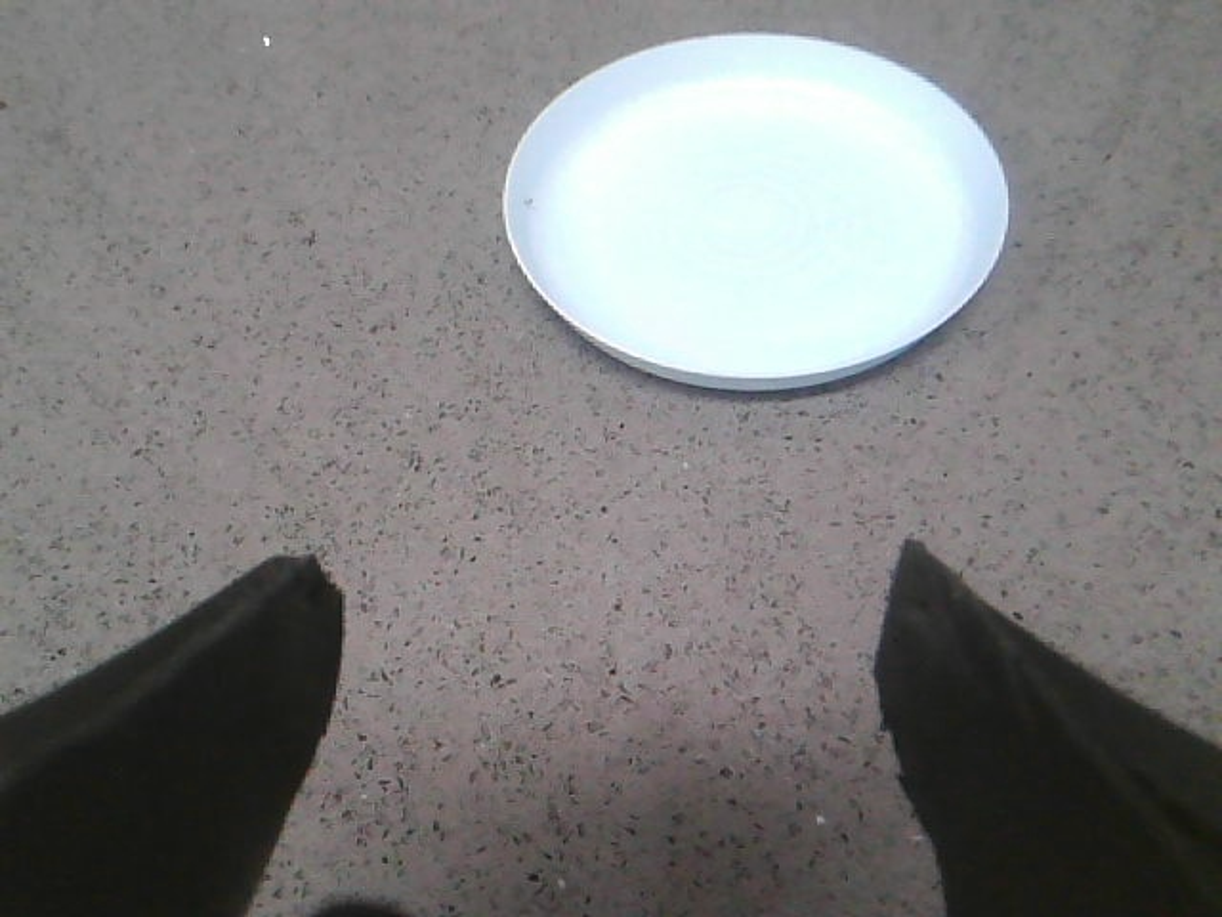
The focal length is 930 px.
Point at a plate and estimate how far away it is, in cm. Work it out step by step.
Pixel: (757, 203)
Edges: (503, 213), (1007, 213)
Size in pixels = 1007 - 503 = 504 px
Physical size: about 18.2 cm
Distance = focal length * physical size / size in pixels = 930 * 18.2 / 504 = 33.6 cm
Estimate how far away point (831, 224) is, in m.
0.363
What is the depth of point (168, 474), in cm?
31.4
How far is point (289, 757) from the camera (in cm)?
9.5
